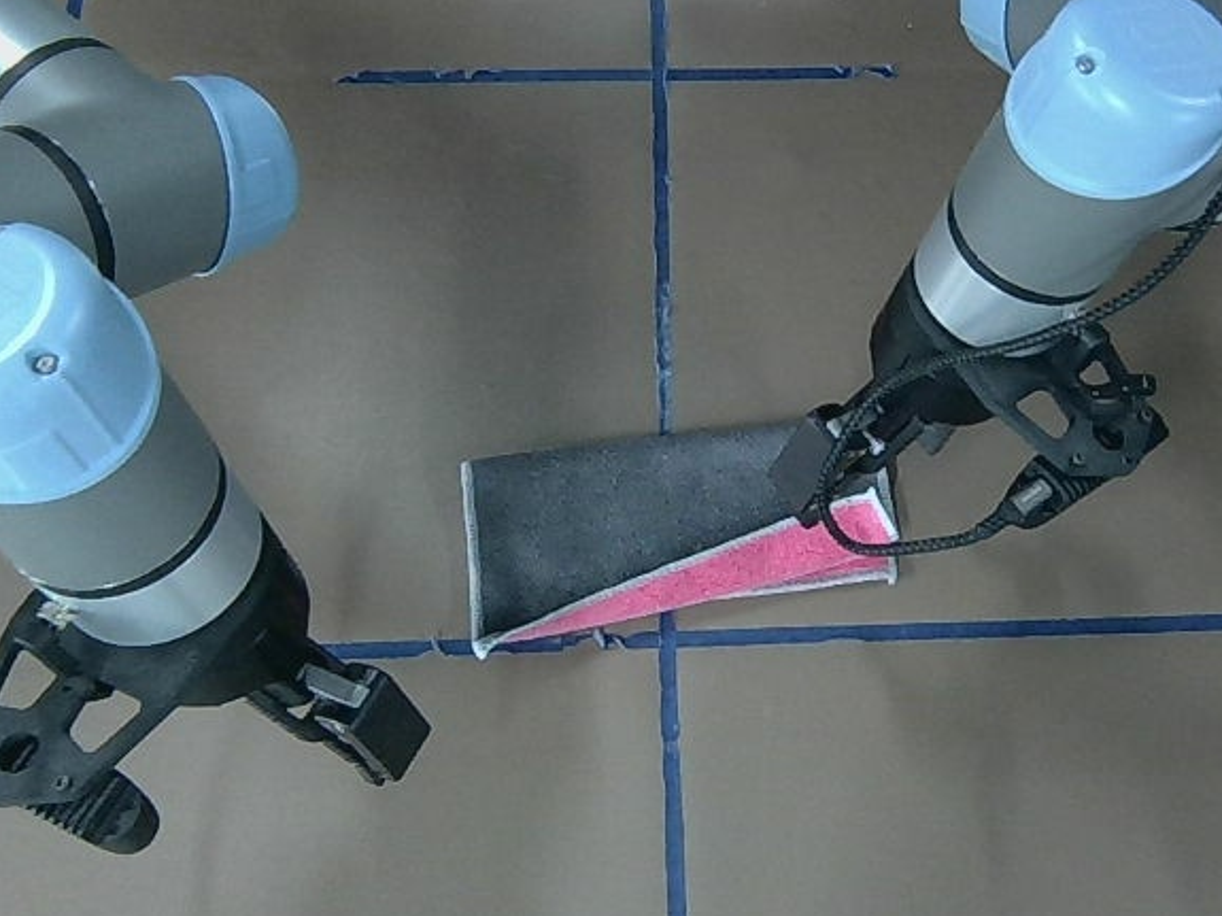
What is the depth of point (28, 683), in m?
0.810
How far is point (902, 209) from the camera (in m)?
0.962
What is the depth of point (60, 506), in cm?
44.1
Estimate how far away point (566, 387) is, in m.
0.898
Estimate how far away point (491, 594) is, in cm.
82.8
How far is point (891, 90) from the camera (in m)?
1.000
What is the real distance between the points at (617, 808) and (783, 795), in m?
0.091
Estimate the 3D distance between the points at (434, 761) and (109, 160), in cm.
38.7
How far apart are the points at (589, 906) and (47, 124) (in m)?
0.462
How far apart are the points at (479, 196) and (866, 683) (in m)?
0.403
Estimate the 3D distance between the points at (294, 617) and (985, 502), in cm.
44.1
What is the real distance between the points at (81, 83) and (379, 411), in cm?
34.2
